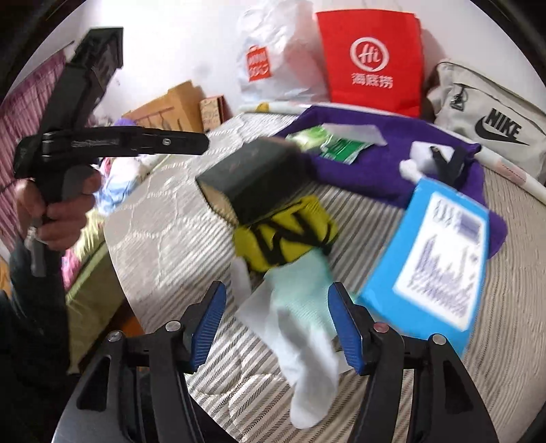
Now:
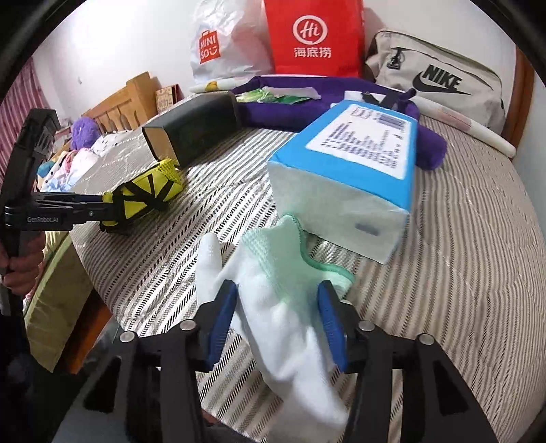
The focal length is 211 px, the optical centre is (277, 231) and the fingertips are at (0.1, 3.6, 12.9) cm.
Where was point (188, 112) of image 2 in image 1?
[250, 173]
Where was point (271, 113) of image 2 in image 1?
[338, 173]
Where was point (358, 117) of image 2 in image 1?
[440, 223]
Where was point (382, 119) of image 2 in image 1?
[462, 224]
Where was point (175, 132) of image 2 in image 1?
[237, 196]
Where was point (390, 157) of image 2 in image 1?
[464, 299]
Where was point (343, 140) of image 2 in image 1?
[428, 276]
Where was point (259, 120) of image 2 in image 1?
[325, 178]
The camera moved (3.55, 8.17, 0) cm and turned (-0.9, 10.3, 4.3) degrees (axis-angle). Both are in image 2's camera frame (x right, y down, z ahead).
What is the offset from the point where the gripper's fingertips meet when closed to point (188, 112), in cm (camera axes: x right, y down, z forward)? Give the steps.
In image 1: (250, 173)
Lens distortion: too large to triangulate
Depth: about 21.1 cm
Right of the camera: about -10.9 cm
Down from the camera: about -14.7 cm
Offset = (right, down, depth) - fingertips = (-10.9, -14.7, 21.1) - (0.1, 3.6, 12.9) = (-11.0, -18.3, 8.2) cm
Would the fingertips close on that exact spot? no
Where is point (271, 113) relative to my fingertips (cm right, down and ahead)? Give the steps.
In image 1: (338, 173)
Lens distortion: too large to triangulate
Depth: about 25.4 cm
Right of the camera: about -0.8 cm
Down from the camera: about -16.2 cm
Offset = (right, down, depth) - fingertips = (-0.8, -16.2, 25.4) - (0.1, 3.6, 12.9) = (-0.9, -19.8, 12.5) cm
Would the fingertips close on that exact spot? no
